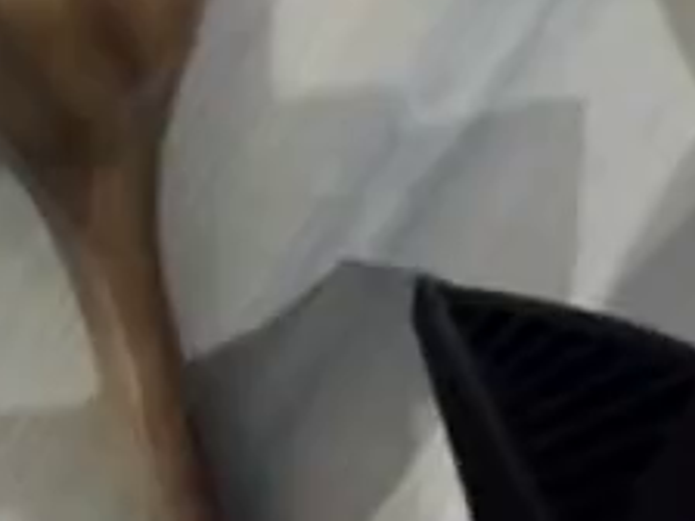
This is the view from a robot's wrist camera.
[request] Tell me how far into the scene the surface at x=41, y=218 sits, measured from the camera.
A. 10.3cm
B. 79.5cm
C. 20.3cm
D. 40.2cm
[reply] C
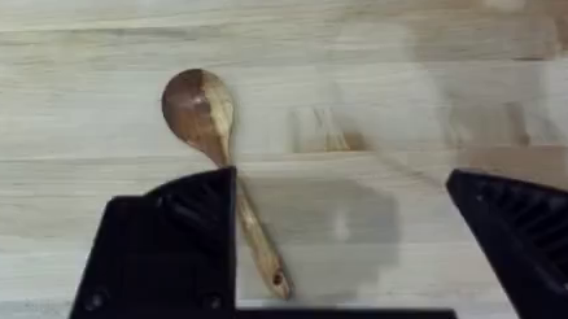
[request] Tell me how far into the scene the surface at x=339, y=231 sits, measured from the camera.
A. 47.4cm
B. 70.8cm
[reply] A
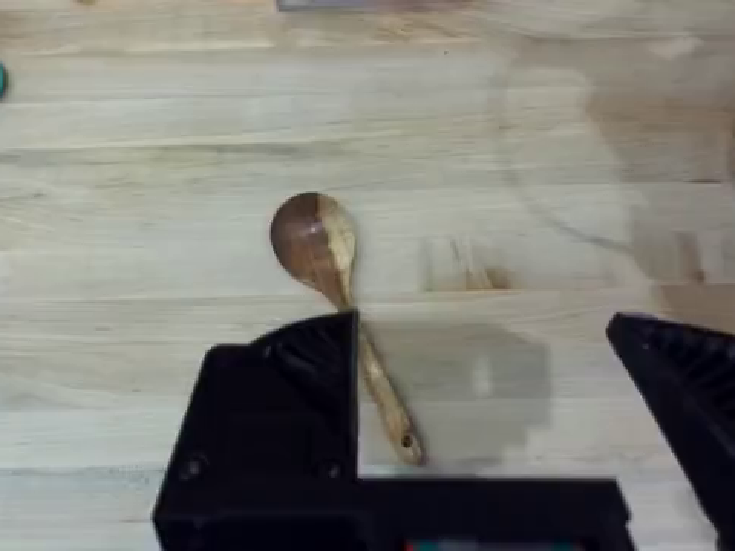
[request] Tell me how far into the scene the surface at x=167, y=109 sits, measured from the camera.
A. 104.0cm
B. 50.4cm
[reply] B
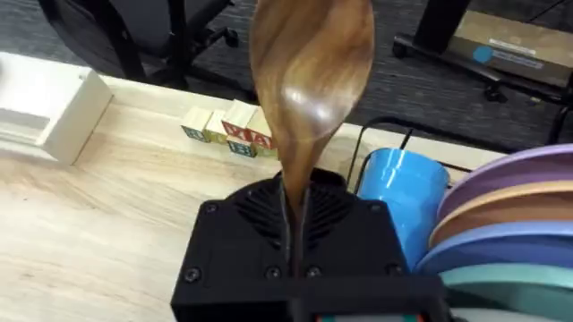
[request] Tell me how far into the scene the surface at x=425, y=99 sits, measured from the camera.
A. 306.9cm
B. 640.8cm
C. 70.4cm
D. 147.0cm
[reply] D
